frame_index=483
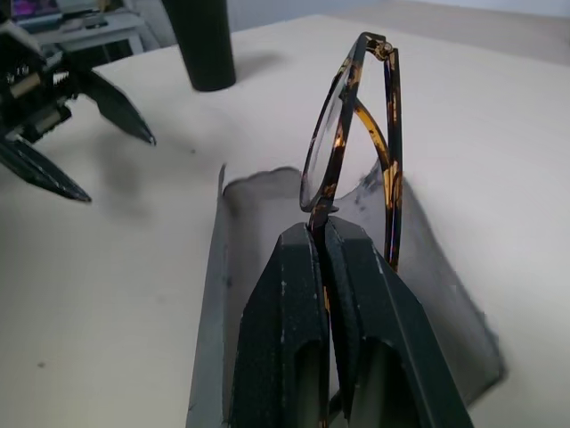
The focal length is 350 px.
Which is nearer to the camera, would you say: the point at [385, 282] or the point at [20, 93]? The point at [385, 282]
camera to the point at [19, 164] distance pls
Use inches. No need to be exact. 8 in
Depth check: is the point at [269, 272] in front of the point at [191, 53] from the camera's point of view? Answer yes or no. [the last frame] Yes
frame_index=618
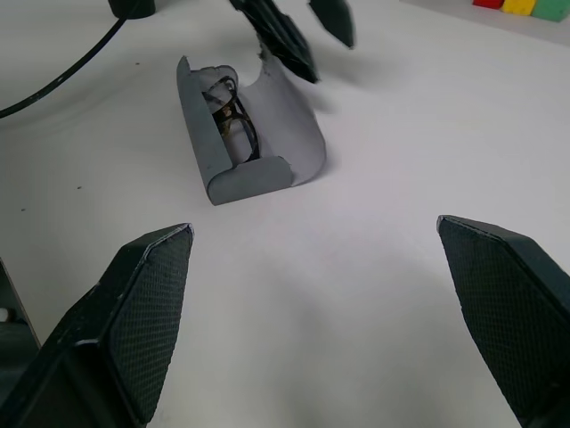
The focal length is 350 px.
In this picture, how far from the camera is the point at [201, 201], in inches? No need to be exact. 9 in
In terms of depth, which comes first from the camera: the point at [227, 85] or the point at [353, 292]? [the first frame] The point at [353, 292]
